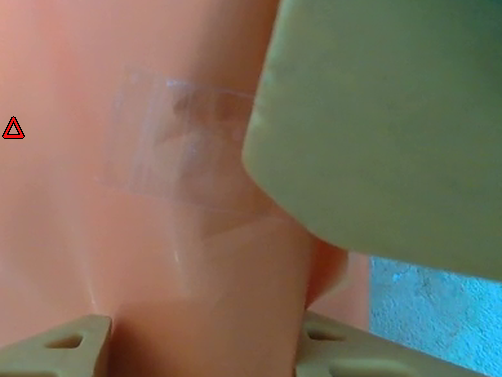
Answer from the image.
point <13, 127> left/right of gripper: left
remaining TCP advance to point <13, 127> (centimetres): 2.9
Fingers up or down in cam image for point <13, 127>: up
